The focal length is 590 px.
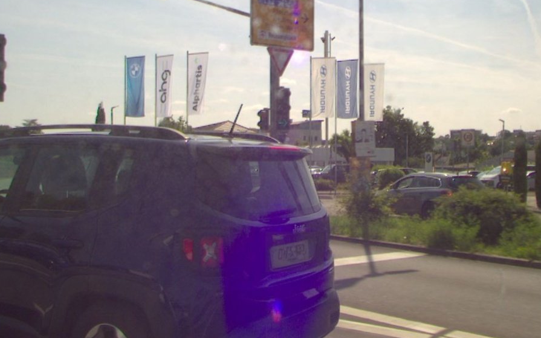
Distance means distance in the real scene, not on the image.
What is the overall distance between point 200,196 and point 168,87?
110 feet

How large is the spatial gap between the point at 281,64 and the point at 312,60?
21337 mm

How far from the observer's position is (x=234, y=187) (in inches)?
120

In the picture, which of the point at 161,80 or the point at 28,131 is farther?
the point at 161,80

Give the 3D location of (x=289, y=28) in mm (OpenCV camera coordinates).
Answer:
(512, -3723, 16174)

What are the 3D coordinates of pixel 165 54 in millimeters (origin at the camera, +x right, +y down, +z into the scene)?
(-6378, -6634, 35759)

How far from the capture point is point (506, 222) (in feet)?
35.5

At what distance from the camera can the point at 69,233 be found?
3.46m

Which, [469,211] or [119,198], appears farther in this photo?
[469,211]

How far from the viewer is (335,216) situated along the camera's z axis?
3.40 metres

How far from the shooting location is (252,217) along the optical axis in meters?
2.99

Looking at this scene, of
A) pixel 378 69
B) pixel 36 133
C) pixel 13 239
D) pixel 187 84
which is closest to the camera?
pixel 13 239

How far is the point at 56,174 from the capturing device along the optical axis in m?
3.60

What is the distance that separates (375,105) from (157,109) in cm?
1380

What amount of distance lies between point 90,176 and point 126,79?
113 feet

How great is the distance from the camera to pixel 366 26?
48.0 feet

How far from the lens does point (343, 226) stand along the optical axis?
11.3 ft

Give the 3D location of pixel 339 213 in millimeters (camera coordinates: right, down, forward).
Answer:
(386, 237, 3344)

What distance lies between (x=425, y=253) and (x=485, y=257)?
114 centimetres

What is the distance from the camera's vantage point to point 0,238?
3.71 meters

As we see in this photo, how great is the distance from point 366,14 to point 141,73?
2417cm

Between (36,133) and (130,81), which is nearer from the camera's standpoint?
(36,133)

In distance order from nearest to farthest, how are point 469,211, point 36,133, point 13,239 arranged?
point 13,239 < point 36,133 < point 469,211
